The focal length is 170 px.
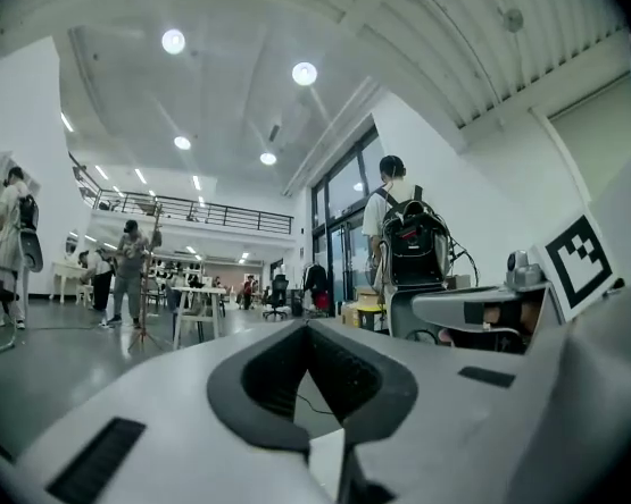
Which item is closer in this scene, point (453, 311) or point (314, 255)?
point (453, 311)

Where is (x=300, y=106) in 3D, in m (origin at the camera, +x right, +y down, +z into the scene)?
(-0.348, -3.812, 3.577)

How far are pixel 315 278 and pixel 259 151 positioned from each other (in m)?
4.387

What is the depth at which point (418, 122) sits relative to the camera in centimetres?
226.5

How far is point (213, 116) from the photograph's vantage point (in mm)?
3382

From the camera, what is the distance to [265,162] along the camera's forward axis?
17.369ft

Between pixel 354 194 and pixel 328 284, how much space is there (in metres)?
2.521

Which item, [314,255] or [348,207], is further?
[314,255]

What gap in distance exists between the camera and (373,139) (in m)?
3.729

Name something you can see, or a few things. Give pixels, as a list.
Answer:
- black backpack [403, 236]

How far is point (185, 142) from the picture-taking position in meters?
3.844

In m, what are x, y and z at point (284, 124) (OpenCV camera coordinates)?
(-0.844, -3.621, 4.061)

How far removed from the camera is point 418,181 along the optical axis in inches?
93.21

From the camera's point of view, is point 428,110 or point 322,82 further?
point 322,82

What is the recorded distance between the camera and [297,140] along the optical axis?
4648 mm

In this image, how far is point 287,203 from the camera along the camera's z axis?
6.733 m

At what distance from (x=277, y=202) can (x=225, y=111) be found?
373.2 centimetres

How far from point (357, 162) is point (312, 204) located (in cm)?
236.7
